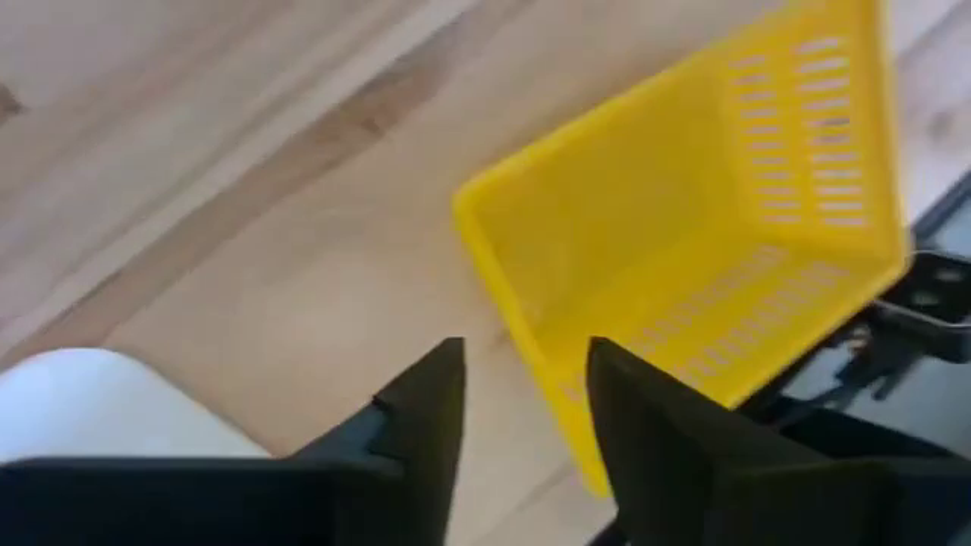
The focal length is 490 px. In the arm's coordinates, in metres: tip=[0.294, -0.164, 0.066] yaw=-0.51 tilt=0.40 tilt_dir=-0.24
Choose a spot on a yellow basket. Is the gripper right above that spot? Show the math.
Yellow basket: at (686, 232)
Spot straight below the gripper: (431, 278)
Error right in the image: about 0.120 m
Error up in the image: about 0.010 m
Image right, in the arm's axes = (cos(yaw), sin(yaw)) = (cos(-0.51), sin(-0.51)) = (0.873, -0.488)
Image up, in the arm's axes = (-sin(yaw), cos(yaw)) = (0.488, 0.873)
Move = error right * image right + error up * image up = 0.120 * (0.873, -0.488) + 0.010 * (0.488, 0.873) = (0.110, -0.050) m
Target = tip + move = (0.294, -0.164) + (0.110, -0.050) = (0.404, -0.214) m
Distance to move = sqrt(0.110^2 + (-0.050)^2) = 0.121 m
Lined up (within 0.02 m)? 0.121 >= 0.02, so no
